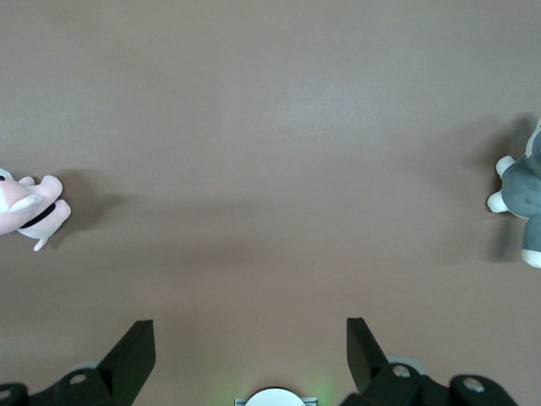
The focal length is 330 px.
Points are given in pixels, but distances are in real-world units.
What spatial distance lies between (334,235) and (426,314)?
0.875 ft

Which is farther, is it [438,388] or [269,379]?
[269,379]

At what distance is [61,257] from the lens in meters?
0.671

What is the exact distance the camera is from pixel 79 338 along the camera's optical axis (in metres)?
0.702

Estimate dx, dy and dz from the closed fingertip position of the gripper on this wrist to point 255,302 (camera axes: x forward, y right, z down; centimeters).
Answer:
(52.4, -2.5, 14.6)

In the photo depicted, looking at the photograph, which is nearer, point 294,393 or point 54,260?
point 54,260

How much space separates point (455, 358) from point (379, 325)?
189mm

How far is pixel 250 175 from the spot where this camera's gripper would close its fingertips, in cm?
49.4

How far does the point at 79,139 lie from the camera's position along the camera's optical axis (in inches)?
24.81

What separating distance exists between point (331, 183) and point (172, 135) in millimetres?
324

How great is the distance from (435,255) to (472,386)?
0.641 meters

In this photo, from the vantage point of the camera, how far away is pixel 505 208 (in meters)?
0.628

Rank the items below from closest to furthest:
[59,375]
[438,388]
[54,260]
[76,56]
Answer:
[438,388], [76,56], [54,260], [59,375]

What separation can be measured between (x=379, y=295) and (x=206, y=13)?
64.7 cm

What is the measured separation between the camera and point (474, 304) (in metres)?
0.688

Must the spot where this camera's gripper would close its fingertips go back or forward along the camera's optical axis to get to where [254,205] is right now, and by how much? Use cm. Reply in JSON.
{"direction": "forward", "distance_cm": 48.9}

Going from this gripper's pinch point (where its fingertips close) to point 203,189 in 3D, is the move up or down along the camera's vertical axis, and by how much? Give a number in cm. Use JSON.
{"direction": "up", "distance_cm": 9.0}

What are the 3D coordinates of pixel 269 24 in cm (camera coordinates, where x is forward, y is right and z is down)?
(59.6, -0.6, -32.9)

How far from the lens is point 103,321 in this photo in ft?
2.281

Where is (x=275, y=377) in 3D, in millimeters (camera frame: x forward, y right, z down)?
(718, 6, 383)

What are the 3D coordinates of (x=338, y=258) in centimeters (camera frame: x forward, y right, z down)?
(67.1, 13.5, 11.1)

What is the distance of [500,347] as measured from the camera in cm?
70.4

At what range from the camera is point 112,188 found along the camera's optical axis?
64.6 cm

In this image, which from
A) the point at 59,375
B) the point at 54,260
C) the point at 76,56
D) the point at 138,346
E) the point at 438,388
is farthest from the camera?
the point at 59,375

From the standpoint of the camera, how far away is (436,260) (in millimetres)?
672

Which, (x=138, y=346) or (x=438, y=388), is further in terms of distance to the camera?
(x=138, y=346)

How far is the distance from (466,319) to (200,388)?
598 millimetres
